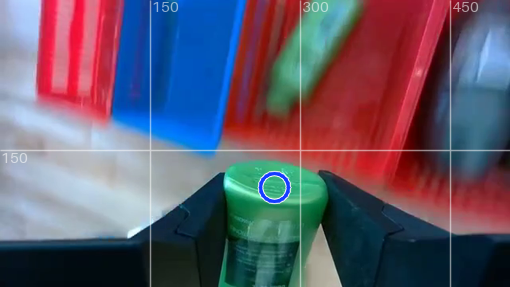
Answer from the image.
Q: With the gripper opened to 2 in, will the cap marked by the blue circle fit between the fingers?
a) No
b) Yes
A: b
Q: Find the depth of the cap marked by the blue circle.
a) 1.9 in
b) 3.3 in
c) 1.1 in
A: b
